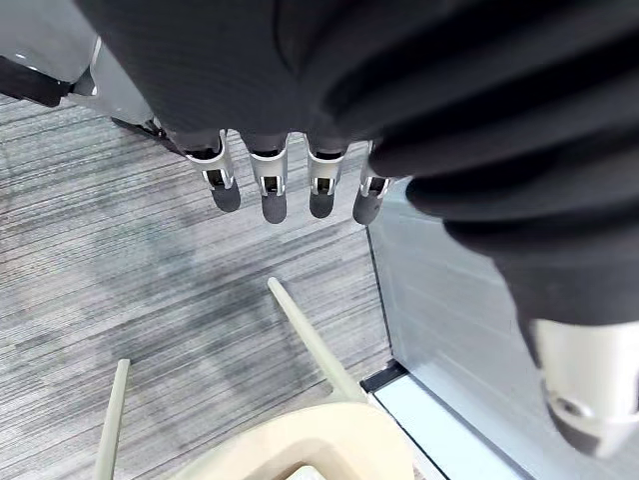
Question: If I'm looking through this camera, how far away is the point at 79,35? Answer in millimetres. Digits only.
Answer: 173

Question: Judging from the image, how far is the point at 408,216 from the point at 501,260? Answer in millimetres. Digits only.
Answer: 689

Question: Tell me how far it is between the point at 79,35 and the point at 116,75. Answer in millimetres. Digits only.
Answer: 33

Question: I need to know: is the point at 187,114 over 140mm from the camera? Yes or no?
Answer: No.

